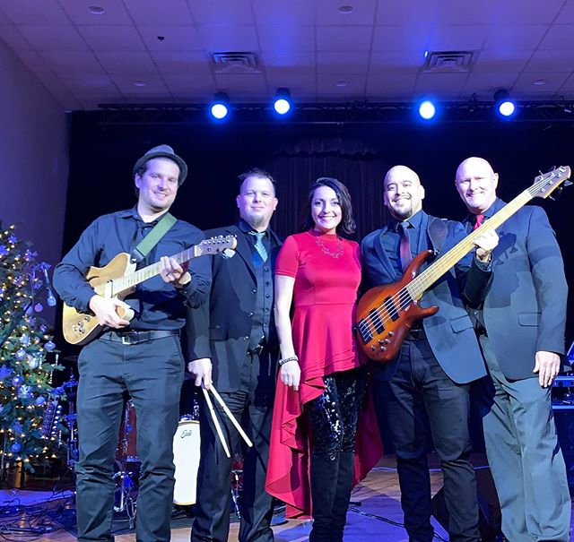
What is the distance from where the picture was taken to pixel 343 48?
645cm

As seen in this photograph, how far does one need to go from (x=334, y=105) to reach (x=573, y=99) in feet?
9.57

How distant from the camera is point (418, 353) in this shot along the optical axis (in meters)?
2.60

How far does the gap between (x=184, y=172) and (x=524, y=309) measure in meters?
1.62

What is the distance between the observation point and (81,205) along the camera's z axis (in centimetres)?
798

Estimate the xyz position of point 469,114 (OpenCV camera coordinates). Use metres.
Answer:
(2.27, -1.95, 7.73)

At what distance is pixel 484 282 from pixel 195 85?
5.57 m

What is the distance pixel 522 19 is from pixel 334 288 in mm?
4514

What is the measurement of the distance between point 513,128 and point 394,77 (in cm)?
179

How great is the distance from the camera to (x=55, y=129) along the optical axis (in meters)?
7.70

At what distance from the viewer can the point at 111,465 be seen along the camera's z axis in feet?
8.14

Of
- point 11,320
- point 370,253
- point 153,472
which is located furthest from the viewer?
point 11,320

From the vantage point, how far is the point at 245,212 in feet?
9.67

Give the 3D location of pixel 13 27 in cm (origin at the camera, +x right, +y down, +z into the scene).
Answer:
(-266, -237, 603)

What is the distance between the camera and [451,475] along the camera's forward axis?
99.2 inches

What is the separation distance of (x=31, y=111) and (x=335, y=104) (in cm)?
354

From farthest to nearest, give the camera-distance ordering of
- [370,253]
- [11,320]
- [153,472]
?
1. [11,320]
2. [370,253]
3. [153,472]

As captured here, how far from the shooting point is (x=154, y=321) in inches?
100.0

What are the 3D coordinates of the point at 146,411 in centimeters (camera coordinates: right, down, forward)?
(-55, 55, 245)

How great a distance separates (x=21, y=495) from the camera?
5375 mm

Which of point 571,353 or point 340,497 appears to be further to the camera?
point 571,353

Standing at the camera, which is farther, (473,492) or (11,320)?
(11,320)

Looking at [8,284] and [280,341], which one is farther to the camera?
[8,284]
